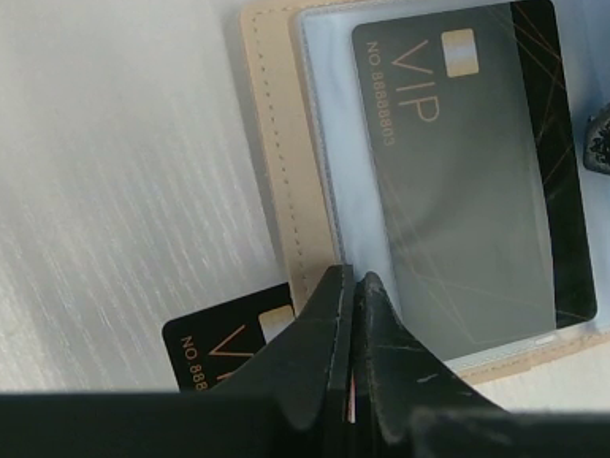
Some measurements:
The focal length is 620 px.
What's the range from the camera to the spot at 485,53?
approximately 5.9 in
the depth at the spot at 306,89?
approximately 5.8 in
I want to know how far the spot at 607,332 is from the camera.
approximately 6.5 in
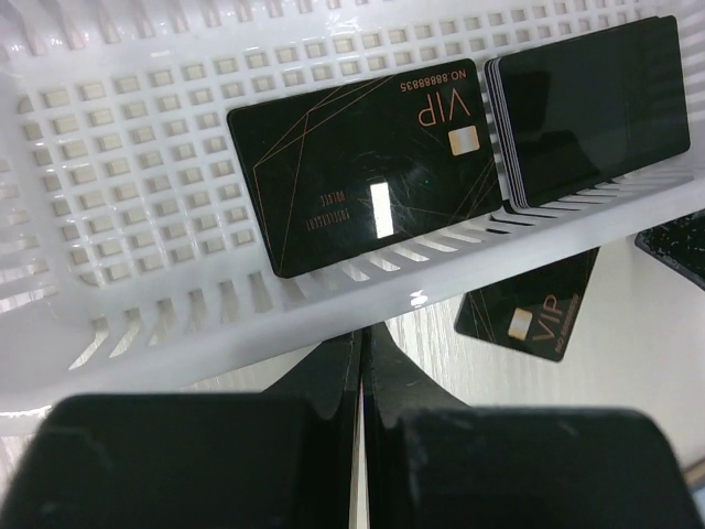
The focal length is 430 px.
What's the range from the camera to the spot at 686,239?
approximately 6.2 in
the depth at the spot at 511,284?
approximately 6.6 in
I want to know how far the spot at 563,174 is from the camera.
approximately 6.2 in
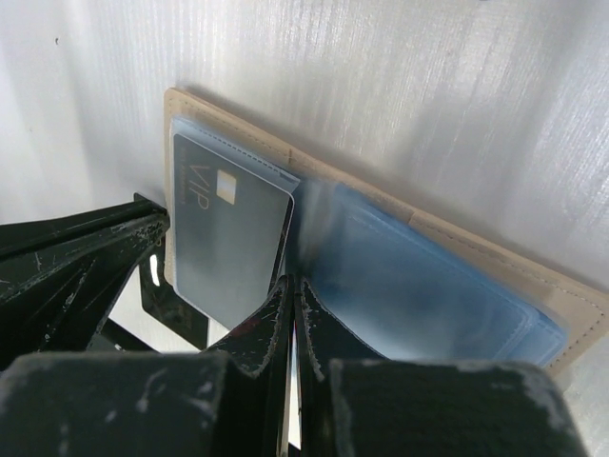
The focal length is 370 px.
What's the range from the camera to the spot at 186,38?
approximately 5.2 in
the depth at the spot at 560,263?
approximately 3.9 in
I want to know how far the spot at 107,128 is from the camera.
approximately 7.0 in
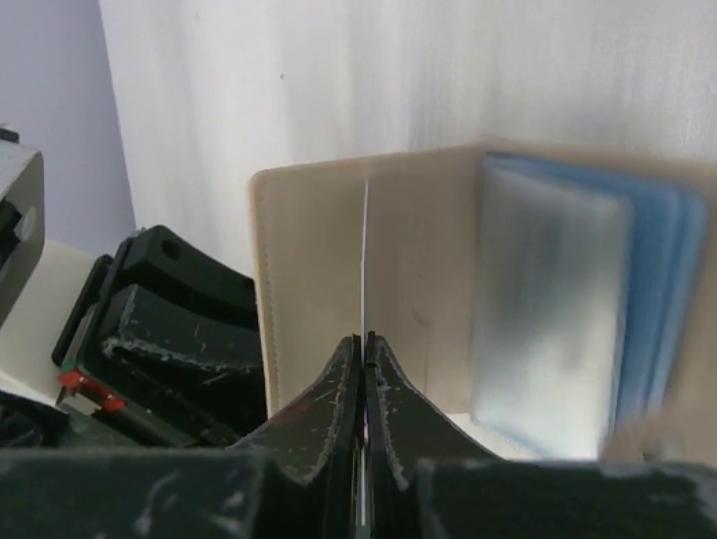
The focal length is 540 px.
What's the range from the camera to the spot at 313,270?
approximately 6.3 in
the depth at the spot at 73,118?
approximately 26.0 in
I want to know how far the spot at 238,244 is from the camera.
approximately 15.3 in
